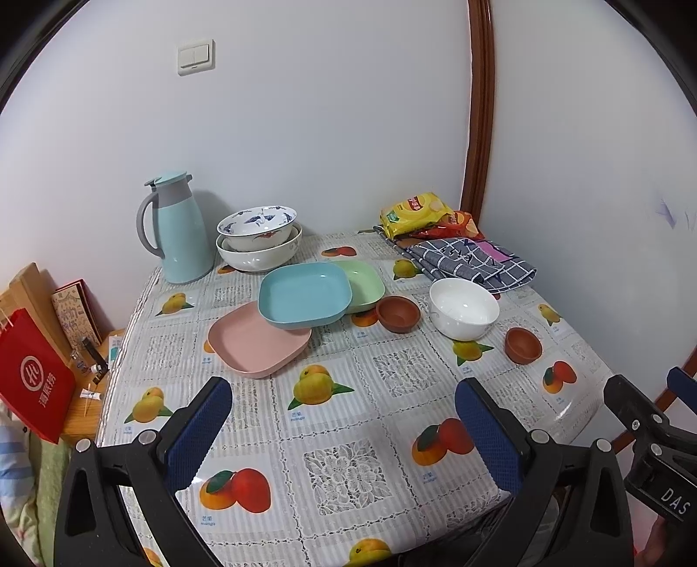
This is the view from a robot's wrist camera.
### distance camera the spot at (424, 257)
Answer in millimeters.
Estimated at 540mm.

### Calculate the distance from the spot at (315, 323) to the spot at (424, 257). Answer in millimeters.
298mm or so.

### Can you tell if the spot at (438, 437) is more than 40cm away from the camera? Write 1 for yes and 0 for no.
0

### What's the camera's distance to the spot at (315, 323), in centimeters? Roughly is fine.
Maybe 37cm.

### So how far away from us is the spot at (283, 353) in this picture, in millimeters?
Close to 375mm.

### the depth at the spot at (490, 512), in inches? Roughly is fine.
Estimated at 8in.

